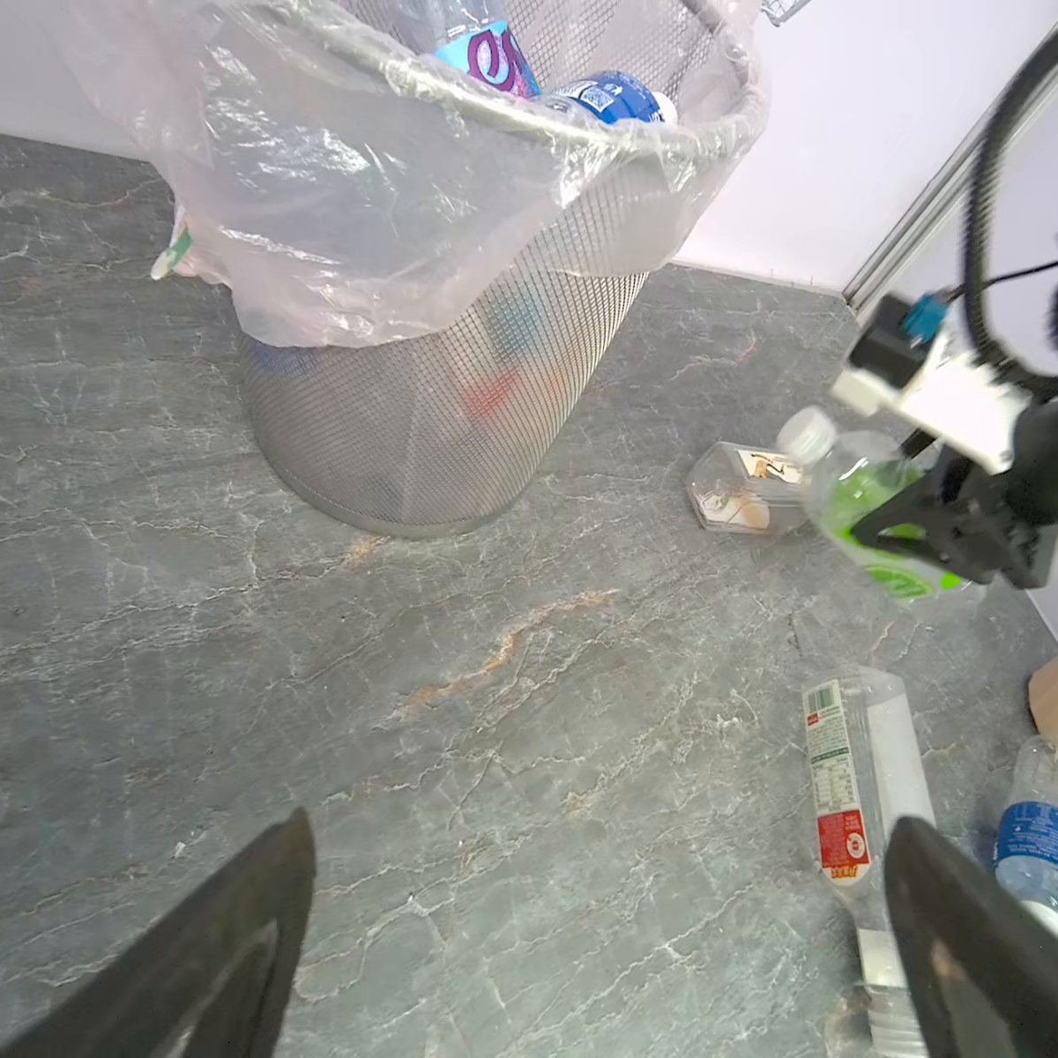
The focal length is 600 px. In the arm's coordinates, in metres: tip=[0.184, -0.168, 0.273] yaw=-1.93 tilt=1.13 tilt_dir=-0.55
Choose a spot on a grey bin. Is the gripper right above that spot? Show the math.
Grey bin: pixel (410, 431)
Where the gripper would land: (373, 948)
Offset right in the image: about -0.035 m (measured in the arm's xy plane; from this camera angle, the point appears right of the landing spot)
Offset up in the image: about 0.211 m
Image right, in the arm's axes = (cos(yaw), sin(yaw)) = (cos(-1.93), sin(-1.93)) = (-0.352, -0.936)
Image up, in the arm's axes = (-sin(yaw), cos(yaw)) = (0.936, -0.352)
Move = offset right * image right + offset up * image up = -0.035 * (-0.352, -0.936) + 0.211 * (0.936, -0.352) = (0.210, -0.042) m
Goal = tip + move = (0.184, -0.168) + (0.210, -0.042) = (0.394, -0.210) m
Distance to move = sqrt(0.210^2 + (-0.042)^2) = 0.214 m
Lined up (within 0.02 m)? 0.214 >= 0.02, so no
